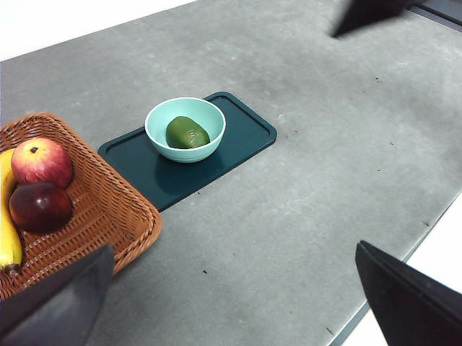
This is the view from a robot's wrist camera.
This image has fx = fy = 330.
[INFO] Euclidean distance the dark-green avocado at (188, 133) to the dark tray at (246, 137): 112 mm
[INFO] gripper opening for the teal bowl at (208, 115): 118 mm
[INFO] the dark-green avocado at (188, 133) width (real): 63 mm
